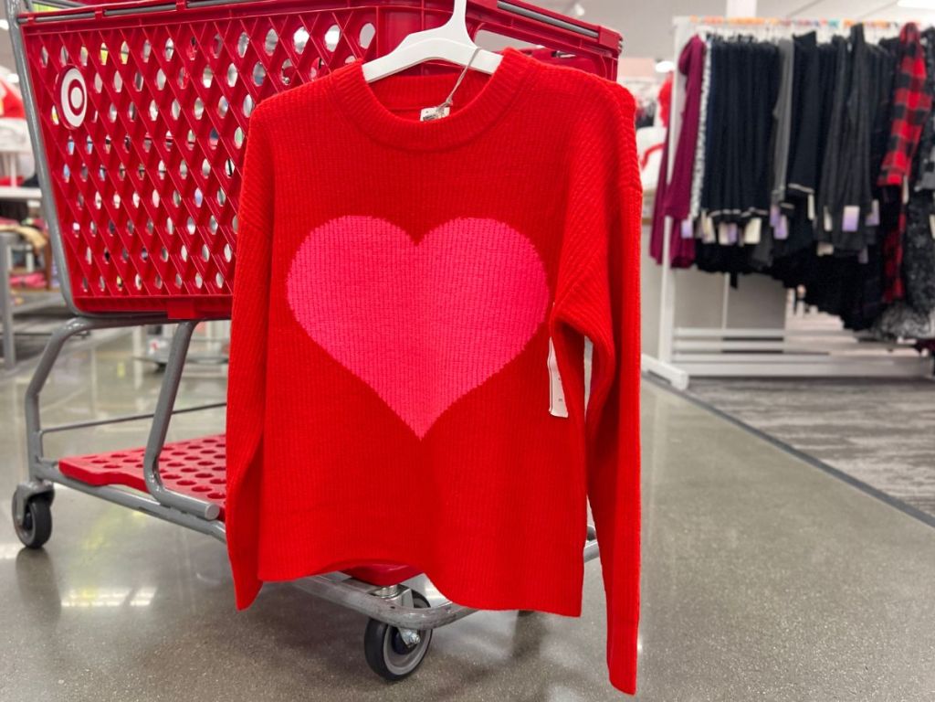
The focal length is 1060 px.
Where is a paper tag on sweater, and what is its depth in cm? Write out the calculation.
Pixel: (555, 386)
Edge pixels: (550, 339), (559, 416)
Size in the image = √((559 - 550)² + (416 - 339)²) = 78 px
True size ≈ 8.2 cm
Depth = focal length · true size / size in the image = 1060 · 8.2 / 78 = 111.4 cm
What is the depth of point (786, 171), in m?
3.138
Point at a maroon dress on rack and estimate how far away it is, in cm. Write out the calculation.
Pixel: (682, 165)
Edge pixels: (672, 267), (697, 37)
Size in the image = √((697 - 672)² + (267 - 37)²) = 231 px
True size ≈ 70.8 cm
Depth = focal length · true size / size in the image = 1060 · 70.8 / 231 = 324.9 cm
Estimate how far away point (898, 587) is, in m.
1.631
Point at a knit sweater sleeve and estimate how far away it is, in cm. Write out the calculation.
Pixel: (247, 359)
Edge pixels: (240, 607), (259, 109)
Size in the image = √((259 - 240)² + (607 - 109)²) = 498 px
True size ≈ 56.2 cm
Depth = focal length · true size / size in the image = 1060 · 56.2 / 498 = 119.6 cm
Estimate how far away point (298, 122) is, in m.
1.159
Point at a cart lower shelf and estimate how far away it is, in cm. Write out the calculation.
Pixel: (194, 482)
Edge pixels: (62, 460), (418, 572)
Size in the image = √((418 - 62)² + (572 - 460)²) = 373 px
True size ≈ 56.6 cm
Depth = focal length · true size / size in the image = 1060 · 56.6 / 373 = 160.8 cm
